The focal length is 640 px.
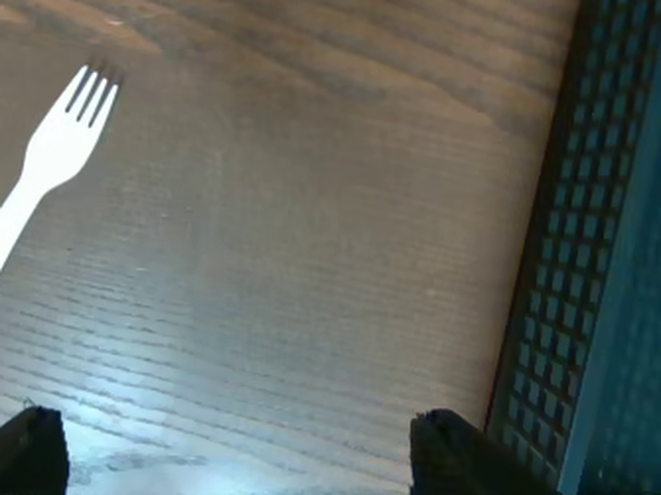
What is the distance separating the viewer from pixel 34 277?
280 mm

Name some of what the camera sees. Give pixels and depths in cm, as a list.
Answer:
- black basket (620, 255): 24.5 cm
- table (306, 156): 30.1 cm
- white fork (6, 225): 27.4 cm

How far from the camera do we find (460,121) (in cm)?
31.4

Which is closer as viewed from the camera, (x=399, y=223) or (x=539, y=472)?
(x=539, y=472)

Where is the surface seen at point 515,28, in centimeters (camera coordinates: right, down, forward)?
(8.6, -10.4, 31.5)

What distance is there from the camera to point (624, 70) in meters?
0.26

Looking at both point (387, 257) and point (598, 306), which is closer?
point (598, 306)

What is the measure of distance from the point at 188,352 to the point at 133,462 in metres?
0.06

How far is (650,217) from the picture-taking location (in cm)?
33.0

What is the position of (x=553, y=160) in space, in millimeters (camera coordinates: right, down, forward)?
(101, -41, 313)

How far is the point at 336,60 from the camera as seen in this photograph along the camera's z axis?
0.30 meters

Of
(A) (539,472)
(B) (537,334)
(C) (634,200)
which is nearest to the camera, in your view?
(C) (634,200)

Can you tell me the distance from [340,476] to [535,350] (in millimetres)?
109

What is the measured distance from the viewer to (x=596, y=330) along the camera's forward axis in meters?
0.25

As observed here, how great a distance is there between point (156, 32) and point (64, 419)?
18.6cm

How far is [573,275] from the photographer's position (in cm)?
27.6

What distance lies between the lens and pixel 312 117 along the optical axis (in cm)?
29.9
